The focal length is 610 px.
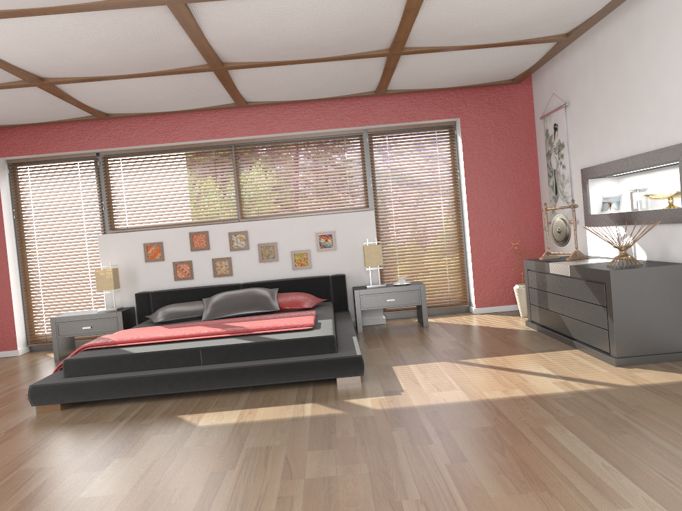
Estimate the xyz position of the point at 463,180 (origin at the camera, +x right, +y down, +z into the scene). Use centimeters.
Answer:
(132, -81, 658)

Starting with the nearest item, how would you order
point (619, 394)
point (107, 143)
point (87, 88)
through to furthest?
point (619, 394), point (87, 88), point (107, 143)

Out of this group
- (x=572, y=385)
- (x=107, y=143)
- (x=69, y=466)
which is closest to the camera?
(x=69, y=466)

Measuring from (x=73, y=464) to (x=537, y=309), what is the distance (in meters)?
3.85

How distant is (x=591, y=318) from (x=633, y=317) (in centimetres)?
36

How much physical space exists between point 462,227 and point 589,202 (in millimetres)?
1607

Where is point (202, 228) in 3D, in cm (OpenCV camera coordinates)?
(-145, -28, 637)

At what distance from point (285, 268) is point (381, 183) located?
4.60 ft

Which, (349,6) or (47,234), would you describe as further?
(47,234)

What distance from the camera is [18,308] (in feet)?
21.6

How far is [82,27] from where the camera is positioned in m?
3.63

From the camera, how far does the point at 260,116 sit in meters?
6.44

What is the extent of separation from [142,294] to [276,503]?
4315 millimetres

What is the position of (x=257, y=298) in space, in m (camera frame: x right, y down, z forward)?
(-0.77, 0.40, 5.64)

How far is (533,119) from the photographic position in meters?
6.51

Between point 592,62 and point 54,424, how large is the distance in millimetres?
4822

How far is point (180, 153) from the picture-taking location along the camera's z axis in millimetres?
6675

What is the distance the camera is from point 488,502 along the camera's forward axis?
2.15 metres

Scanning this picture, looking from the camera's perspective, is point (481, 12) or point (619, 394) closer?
point (619, 394)

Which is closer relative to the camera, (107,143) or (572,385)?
(572,385)

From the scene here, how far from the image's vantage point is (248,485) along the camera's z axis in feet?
8.17

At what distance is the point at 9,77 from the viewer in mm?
4573

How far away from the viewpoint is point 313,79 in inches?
206
